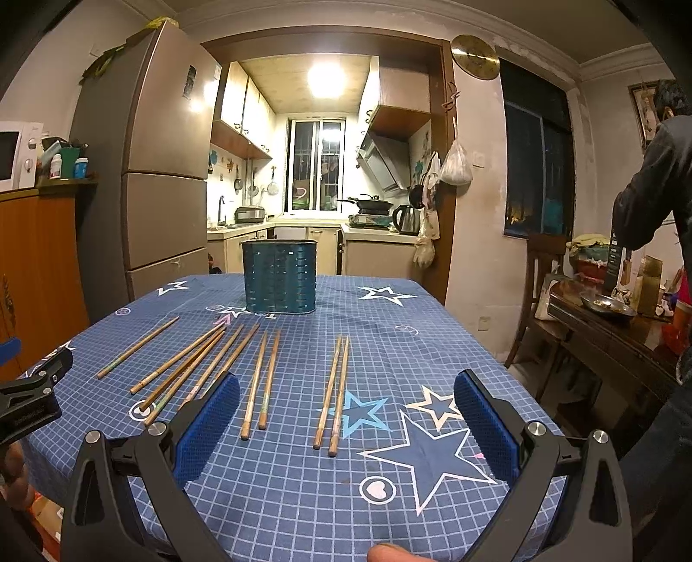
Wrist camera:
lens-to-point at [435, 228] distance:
1433 mm
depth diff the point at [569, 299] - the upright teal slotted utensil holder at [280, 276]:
140 mm
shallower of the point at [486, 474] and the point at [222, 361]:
the point at [486, 474]
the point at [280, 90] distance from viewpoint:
2243 mm
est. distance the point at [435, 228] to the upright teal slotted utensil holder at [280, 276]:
1182 mm
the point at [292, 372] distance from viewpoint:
325 mm
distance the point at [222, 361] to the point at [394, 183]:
2301 mm
